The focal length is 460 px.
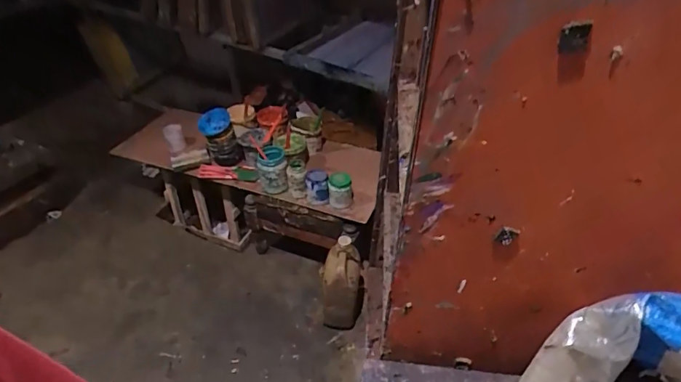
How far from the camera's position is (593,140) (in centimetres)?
50.5

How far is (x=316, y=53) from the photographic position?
226.4 centimetres

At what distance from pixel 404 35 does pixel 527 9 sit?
768mm

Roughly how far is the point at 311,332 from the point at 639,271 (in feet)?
4.458

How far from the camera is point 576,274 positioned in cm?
64.6

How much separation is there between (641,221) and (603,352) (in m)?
0.172

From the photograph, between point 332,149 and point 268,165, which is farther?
point 332,149

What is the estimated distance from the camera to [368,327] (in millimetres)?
1688

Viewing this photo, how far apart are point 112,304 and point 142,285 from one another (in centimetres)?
16.5

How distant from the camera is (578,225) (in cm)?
58.2

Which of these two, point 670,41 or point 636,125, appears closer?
point 670,41

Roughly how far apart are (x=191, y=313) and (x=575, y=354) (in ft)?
5.133

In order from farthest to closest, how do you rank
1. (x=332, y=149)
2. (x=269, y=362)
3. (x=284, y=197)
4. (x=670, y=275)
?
1. (x=332, y=149)
2. (x=284, y=197)
3. (x=269, y=362)
4. (x=670, y=275)

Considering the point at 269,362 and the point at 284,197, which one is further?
the point at 284,197

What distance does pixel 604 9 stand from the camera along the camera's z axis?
409 millimetres

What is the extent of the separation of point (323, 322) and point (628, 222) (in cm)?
140.4

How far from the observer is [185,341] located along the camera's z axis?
1.776 meters

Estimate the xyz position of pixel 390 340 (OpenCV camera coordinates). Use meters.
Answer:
(0.088, 0.263, 0.802)

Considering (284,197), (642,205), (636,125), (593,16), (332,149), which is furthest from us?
(332,149)

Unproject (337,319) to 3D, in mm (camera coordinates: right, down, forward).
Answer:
(-13, 498, 1770)

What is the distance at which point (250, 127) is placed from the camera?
230.3cm

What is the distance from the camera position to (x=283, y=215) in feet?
6.069

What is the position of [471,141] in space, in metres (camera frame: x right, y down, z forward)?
(0.147, -0.056, 0.510)
